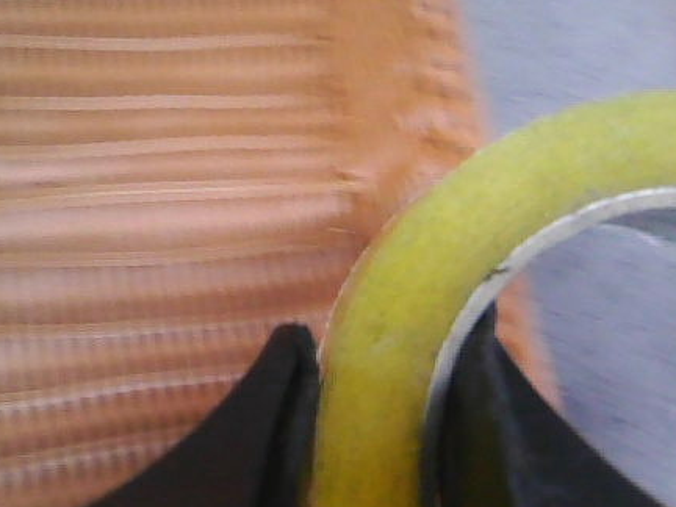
- Please tell me the depth of the point at [318, 279] as seen from the camera. Report lengths in cm. Just the number.
= 28.0
- Please tell me the depth of the point at [0, 355] as seen from the camera. Report lengths in cm. Just the number.
= 26.6
- Please tell me the depth of the point at [210, 58] as seen from the camera. Report lengths in cm. Just the number.
= 30.5
- Please tell me the depth of the point at [301, 44] as seen from the camera. Report lengths in cm. Just the number.
= 30.9
- Please tell me the depth of the point at [318, 424] as seen from the camera. Report lengths in cm. Just the number.
= 11.1
